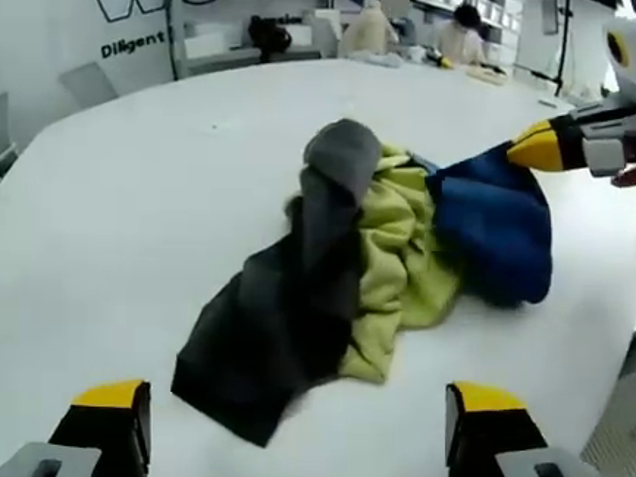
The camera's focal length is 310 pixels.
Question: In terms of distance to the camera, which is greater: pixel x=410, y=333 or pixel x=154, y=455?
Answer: pixel x=410, y=333

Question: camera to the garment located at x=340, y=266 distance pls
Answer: 18.0 centimeters

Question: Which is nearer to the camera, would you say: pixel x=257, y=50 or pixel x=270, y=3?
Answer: pixel x=257, y=50

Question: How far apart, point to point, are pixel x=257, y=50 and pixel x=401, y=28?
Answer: 188.7 centimeters

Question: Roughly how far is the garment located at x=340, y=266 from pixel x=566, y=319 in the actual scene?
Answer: 20.5 centimeters

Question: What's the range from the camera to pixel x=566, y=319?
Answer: 19.5 centimeters

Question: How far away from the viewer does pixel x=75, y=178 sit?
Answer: 36.4 centimeters

